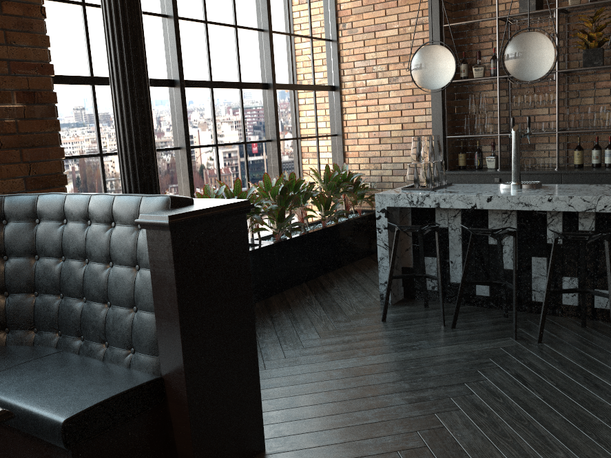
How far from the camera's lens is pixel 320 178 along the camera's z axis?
6.25m

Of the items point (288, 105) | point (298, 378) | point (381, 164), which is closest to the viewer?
point (298, 378)

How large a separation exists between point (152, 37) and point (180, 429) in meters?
3.46

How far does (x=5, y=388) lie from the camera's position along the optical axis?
2.42 m

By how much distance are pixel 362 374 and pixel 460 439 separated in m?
0.89

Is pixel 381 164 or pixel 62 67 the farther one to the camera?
pixel 381 164

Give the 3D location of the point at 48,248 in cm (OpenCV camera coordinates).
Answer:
(-121, 9, 292)

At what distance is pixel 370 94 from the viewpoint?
6.82 meters

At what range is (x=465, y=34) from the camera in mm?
6491

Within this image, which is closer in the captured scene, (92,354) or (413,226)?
(92,354)

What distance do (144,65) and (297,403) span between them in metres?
1.96

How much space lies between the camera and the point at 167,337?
7.93ft

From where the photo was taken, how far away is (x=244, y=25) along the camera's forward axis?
5788mm

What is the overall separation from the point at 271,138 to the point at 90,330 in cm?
373

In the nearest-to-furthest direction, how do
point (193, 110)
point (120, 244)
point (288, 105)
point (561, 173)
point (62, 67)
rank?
point (120, 244)
point (62, 67)
point (193, 110)
point (561, 173)
point (288, 105)

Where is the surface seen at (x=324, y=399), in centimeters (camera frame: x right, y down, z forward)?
(10, 91, 329)

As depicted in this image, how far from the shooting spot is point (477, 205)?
14.1 ft

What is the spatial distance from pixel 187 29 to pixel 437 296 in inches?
120

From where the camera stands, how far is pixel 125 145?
323cm

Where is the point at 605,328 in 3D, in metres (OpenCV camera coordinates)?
(2.00, 0.67, 4.02)

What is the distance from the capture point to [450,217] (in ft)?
15.3

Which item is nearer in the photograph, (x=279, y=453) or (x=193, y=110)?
(x=279, y=453)

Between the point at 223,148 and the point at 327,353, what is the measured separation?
8.07ft
